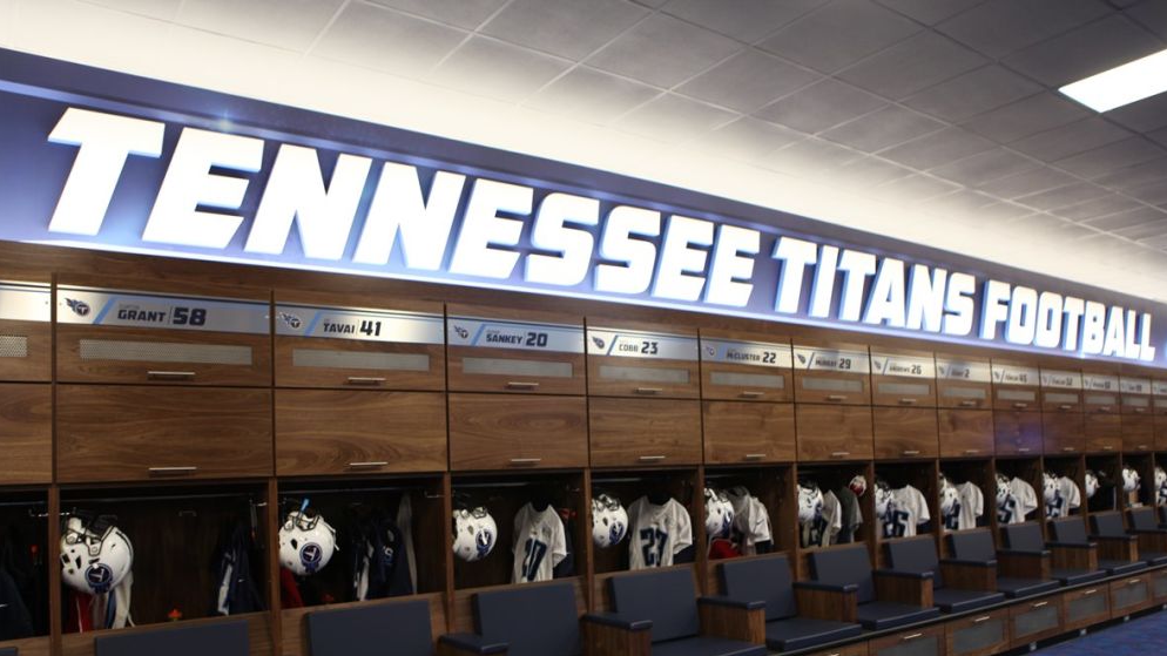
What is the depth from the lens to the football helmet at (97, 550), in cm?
338.5
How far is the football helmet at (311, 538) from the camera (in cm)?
384.8
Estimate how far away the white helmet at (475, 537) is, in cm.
429.7
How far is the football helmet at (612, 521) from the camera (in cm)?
480.9
